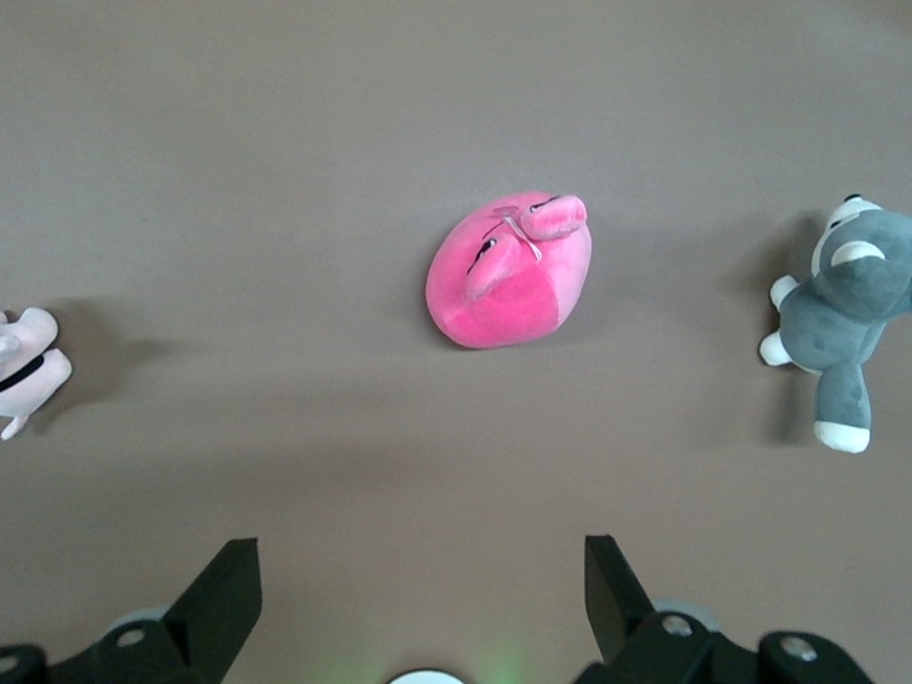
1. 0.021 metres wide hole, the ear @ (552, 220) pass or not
No.
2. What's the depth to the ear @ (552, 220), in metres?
0.478 metres.
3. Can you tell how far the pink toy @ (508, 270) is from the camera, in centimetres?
51.4 centimetres.
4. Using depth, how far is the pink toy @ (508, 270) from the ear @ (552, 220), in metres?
0.063 metres.
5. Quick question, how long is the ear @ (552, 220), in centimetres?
5.6 centimetres.
